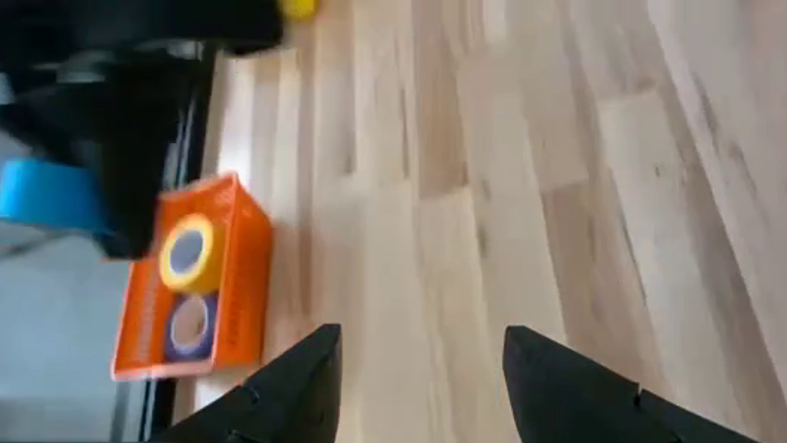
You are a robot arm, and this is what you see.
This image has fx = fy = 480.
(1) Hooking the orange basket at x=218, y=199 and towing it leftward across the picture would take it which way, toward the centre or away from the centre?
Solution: away from the centre
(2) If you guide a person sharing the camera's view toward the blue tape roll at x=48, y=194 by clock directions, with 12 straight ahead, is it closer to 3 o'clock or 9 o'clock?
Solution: 9 o'clock
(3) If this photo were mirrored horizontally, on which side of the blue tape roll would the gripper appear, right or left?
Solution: left
